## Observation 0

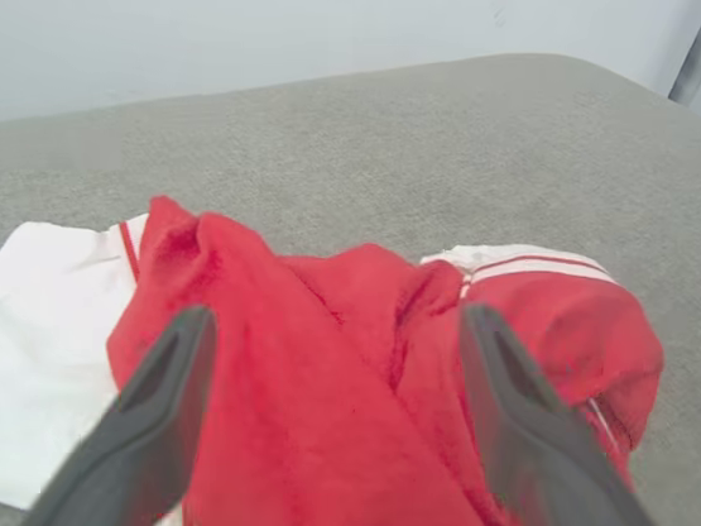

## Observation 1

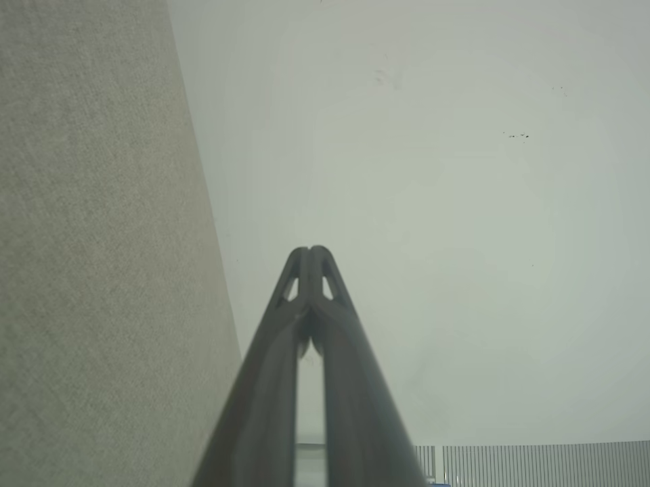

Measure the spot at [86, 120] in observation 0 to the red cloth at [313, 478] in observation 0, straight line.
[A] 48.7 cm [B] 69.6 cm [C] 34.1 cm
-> [C] 34.1 cm
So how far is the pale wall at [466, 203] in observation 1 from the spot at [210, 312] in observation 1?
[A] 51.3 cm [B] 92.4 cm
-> [A] 51.3 cm
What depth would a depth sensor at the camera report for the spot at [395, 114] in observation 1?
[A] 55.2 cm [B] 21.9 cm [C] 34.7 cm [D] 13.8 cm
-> [A] 55.2 cm
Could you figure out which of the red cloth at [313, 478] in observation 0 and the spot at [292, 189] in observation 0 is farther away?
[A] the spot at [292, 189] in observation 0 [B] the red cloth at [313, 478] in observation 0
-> [A] the spot at [292, 189] in observation 0
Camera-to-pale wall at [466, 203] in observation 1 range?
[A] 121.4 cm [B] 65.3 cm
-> [B] 65.3 cm
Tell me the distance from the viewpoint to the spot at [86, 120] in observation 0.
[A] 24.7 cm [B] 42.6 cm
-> [B] 42.6 cm
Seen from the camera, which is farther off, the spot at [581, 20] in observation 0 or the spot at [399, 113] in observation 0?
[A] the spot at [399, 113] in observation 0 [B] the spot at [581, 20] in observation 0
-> [B] the spot at [581, 20] in observation 0
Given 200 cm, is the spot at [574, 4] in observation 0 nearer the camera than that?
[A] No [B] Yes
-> [B] Yes
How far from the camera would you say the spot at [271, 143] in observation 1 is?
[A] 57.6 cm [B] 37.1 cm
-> [A] 57.6 cm
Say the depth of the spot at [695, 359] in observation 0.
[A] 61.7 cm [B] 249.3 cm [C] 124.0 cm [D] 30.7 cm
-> [D] 30.7 cm
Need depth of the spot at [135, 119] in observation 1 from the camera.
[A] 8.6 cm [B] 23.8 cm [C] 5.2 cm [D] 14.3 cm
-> [B] 23.8 cm
